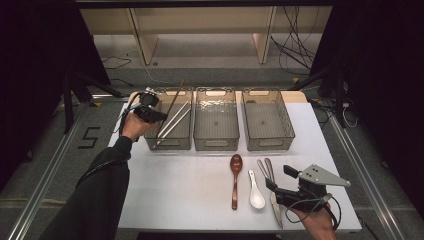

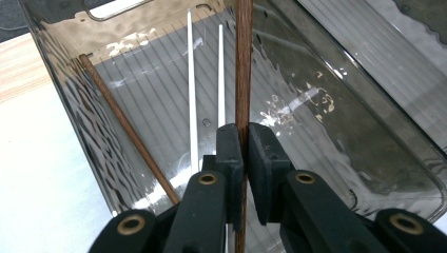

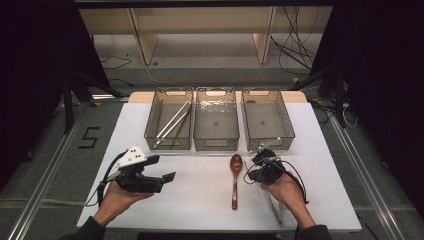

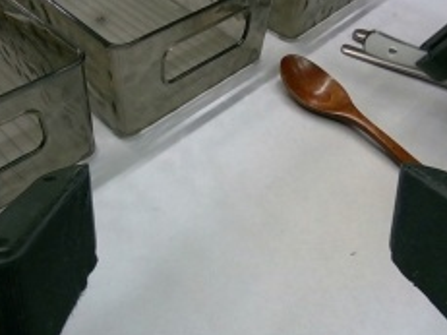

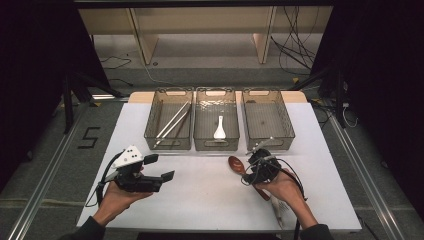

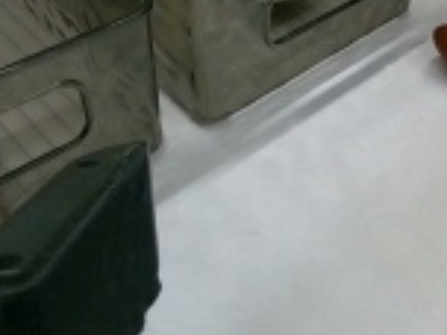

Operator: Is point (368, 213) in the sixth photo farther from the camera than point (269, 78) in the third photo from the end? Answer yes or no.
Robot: No
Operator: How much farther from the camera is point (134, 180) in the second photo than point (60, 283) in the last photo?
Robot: 10.7 cm
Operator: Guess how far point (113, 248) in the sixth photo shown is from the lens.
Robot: Roughly 8.7 cm
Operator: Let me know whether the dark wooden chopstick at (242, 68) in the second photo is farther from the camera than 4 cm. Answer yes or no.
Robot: Yes
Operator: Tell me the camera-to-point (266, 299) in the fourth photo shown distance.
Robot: Roughly 22.8 cm
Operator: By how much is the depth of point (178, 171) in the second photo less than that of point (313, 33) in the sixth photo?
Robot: 10.8 cm
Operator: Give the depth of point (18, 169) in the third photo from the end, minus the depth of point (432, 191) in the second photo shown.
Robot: 10.4 cm
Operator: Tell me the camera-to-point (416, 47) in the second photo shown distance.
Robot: Roughly 24.7 cm
